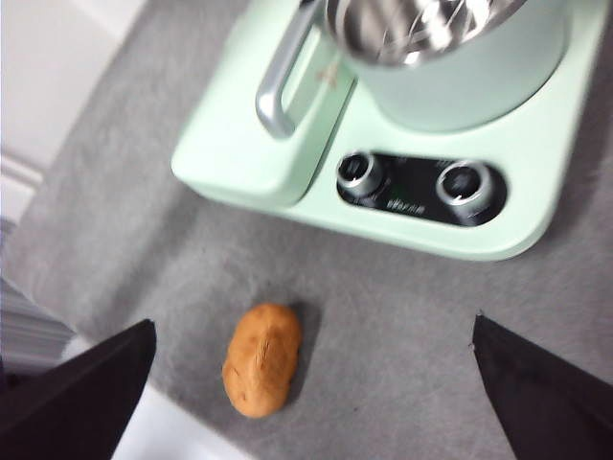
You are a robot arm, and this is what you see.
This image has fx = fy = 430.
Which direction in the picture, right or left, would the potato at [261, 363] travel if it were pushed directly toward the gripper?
right
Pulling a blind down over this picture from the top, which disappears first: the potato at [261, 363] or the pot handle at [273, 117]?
the pot handle
